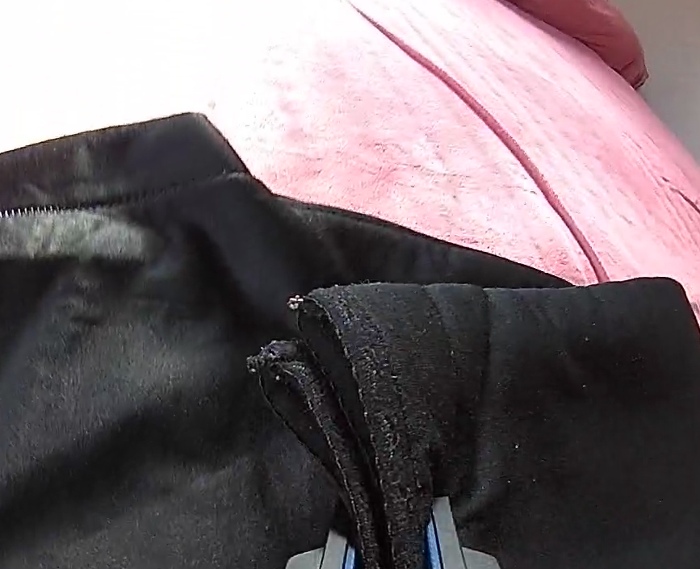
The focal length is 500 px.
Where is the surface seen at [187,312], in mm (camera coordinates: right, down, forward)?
(-53, 8, 158)

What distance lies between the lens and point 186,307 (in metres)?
0.158

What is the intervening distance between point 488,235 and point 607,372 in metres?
0.127

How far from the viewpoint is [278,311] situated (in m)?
0.167

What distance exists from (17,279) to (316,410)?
108 mm

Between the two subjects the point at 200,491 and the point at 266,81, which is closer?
the point at 200,491

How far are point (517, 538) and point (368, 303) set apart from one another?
0.305 feet

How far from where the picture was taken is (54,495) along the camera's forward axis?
113 mm

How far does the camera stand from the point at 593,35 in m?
1.215

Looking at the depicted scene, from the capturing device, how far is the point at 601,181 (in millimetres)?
499

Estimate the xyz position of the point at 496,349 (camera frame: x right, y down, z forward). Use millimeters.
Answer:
(51, 22, 168)

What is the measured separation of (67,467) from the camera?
0.387ft

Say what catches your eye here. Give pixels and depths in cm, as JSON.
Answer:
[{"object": "pink plush bedspread", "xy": [257, 57], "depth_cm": 33.8}]

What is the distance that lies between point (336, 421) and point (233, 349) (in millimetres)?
62

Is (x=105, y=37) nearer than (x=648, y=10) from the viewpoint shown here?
Yes

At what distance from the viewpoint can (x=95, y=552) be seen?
10.9 centimetres

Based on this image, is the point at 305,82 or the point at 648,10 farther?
the point at 648,10

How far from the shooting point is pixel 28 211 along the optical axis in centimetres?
14.9
